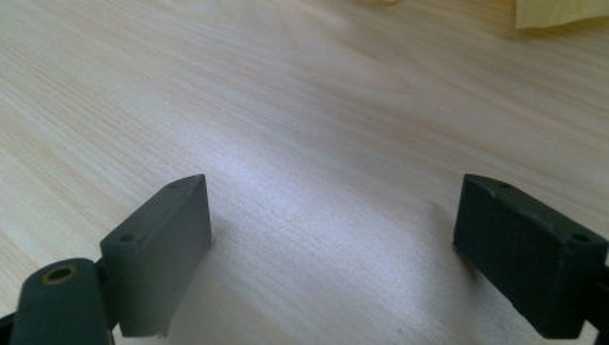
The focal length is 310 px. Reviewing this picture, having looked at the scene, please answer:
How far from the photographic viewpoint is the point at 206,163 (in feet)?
0.381

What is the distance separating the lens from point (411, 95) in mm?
132

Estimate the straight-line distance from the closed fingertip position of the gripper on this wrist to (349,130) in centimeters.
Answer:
2.7

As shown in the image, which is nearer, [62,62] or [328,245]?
[328,245]

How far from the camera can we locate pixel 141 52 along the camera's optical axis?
14.5 cm

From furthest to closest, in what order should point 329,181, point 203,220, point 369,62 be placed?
1. point 369,62
2. point 329,181
3. point 203,220

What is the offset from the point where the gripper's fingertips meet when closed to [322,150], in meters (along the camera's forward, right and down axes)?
(0.006, -0.002, -0.015)

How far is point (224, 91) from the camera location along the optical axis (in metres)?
0.133

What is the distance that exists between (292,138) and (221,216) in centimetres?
3.9

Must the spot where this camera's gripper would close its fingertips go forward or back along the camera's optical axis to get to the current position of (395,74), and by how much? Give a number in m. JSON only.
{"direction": "forward", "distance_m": 0.025}

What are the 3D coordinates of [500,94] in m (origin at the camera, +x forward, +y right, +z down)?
(0.132, 0.083, -0.033)

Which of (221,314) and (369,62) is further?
(369,62)

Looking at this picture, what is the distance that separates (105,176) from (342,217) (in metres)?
0.087

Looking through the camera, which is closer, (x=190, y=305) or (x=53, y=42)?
(x=190, y=305)

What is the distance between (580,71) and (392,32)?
84mm

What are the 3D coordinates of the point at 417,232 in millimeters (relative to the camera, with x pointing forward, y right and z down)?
(103, 38, 20)

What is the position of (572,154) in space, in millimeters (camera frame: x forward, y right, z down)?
(117, 102, -7)

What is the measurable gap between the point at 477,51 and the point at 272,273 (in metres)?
0.135

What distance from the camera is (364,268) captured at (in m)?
0.098

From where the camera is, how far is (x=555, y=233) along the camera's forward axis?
6.1 cm

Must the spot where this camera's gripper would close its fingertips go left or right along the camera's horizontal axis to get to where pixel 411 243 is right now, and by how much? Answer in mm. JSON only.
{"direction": "right", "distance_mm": 26}

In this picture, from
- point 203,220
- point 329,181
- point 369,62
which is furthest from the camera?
point 369,62

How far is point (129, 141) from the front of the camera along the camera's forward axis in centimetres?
12.1

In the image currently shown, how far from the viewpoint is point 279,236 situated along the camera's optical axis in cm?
10.3

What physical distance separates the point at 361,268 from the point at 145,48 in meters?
0.137

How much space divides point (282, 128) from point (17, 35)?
0.141 meters

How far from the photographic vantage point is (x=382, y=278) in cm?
9.6
